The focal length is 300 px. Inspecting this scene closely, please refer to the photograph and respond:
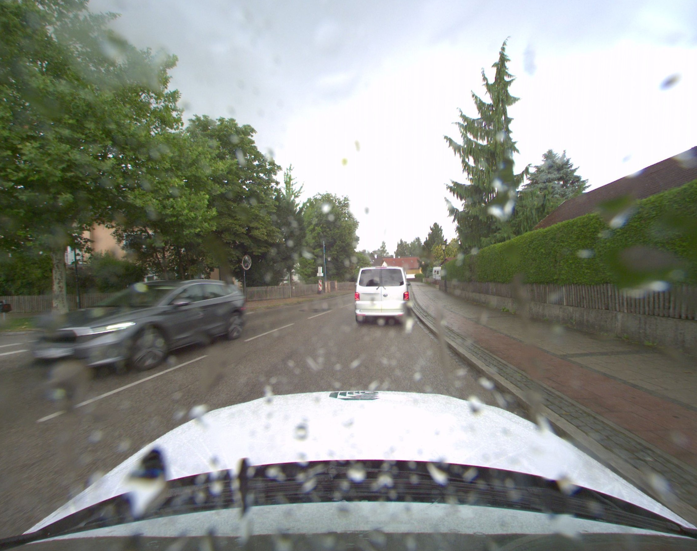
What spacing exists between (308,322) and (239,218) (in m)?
9.80

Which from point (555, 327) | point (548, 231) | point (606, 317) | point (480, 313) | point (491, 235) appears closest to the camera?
point (606, 317)

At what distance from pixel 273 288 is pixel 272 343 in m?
15.3

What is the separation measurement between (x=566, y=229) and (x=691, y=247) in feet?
9.90

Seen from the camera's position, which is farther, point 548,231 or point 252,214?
point 252,214

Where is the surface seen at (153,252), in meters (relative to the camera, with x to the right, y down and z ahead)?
(-10.23, -1.22, 15.76)

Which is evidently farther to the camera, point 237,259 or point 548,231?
point 237,259

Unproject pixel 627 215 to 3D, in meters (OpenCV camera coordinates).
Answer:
(5.37, -1.13, 5.75)

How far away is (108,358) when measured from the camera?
17.6 ft

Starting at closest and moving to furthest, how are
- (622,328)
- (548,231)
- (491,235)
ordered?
(622,328), (548,231), (491,235)

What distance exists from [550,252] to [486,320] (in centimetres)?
253

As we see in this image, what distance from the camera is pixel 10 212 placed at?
456 inches

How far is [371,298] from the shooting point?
972 centimetres

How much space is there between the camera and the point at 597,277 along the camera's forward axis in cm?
646

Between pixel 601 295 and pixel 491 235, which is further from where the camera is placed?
pixel 491 235

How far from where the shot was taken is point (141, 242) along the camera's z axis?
16.3m

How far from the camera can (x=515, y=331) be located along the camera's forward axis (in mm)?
7189

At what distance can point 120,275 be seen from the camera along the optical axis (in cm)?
1812

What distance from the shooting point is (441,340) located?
23.7ft

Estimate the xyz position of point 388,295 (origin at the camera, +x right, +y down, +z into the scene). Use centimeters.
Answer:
(127, 62, 962)

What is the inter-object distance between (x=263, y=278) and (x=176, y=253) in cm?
594

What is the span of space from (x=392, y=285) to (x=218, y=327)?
5.19 metres

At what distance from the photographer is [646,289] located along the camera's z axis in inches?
214
